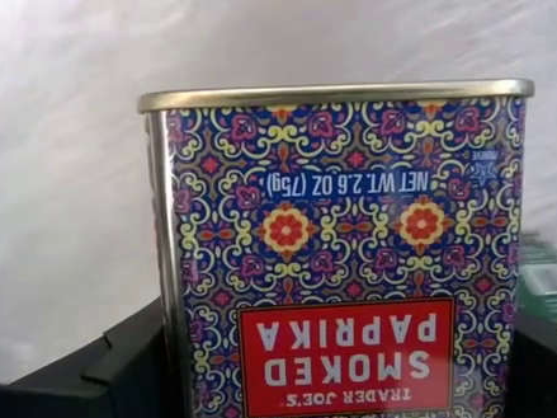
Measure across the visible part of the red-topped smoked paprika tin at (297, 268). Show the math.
Physical size ≈ 6.7 cm
Opposite edges: (159, 268), (518, 268)
Size in the image = 518 − 159 = 359 px
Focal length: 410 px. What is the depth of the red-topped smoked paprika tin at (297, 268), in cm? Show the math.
Distance from the camera = focal length × physical size ÷ size in the image = 410 × 6.7 ÷ 359 = 7.7 cm
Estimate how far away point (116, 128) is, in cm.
20.7
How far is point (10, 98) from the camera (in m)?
0.186
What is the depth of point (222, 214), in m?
0.074
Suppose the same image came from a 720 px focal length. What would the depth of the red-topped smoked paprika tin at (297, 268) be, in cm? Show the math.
Distance from the camera = focal length × physical size ÷ size in the image = 720 × 6.7 ÷ 359 = 13.4 cm
